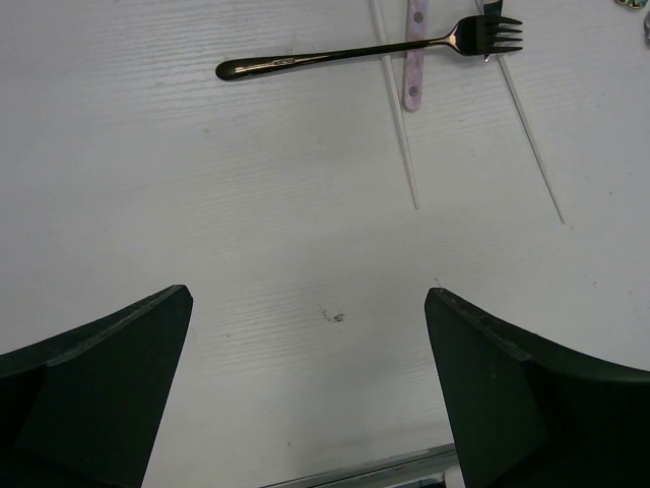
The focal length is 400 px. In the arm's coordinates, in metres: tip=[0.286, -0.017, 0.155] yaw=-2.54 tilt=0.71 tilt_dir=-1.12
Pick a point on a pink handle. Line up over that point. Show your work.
Pink handle: pixel (416, 65)
Where the gripper would land: (289, 239)
Error right in the image ≈ 0.086 m
Error up in the image ≈ 0.119 m
Image right, in the arm's axes = (cos(yaw), sin(yaw)) = (cos(-2.54), sin(-2.54)) = (-0.824, -0.566)
Image up, in the arm's axes = (-sin(yaw), cos(yaw)) = (0.566, -0.824)
Move = error right × image right + error up × image up = 0.086 × (-0.824, -0.566) + 0.119 × (0.566, -0.824) = (-0.004, -0.147) m
New position = tip + move = (0.286, -0.017) + (-0.004, -0.147) = (0.282, -0.164) m
Length of the move = √((-0.004)² + (-0.147)²) = 0.147 m
Already lined up (within 0.02 m)? 0.147 ≥ 0.02, so no
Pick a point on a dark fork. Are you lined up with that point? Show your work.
Dark fork: pixel (474, 36)
Where the gripper would land: (289, 239)
Error right in the image ≈ 0.120 m
Error up in the image ≈ 0.135 m
Image right, in the arm's axes = (cos(yaw), sin(yaw)) = (cos(-2.54), sin(-2.54)) = (-0.824, -0.566)
Image up, in the arm's axes = (-sin(yaw), cos(yaw)) = (0.566, -0.824)
Move = error right × image right + error up × image up = 0.120 × (-0.824, -0.566) + 0.135 × (0.566, -0.824) = (-0.022, -0.179) m
New position = tip + move = (0.286, -0.017) + (-0.022, -0.179) = (0.264, -0.196) m
Length of the move = √((-0.022)² + (-0.179)²) = 0.180 m
Lined up (within 0.02 m)? 0.180 ≥ 0.02, so no
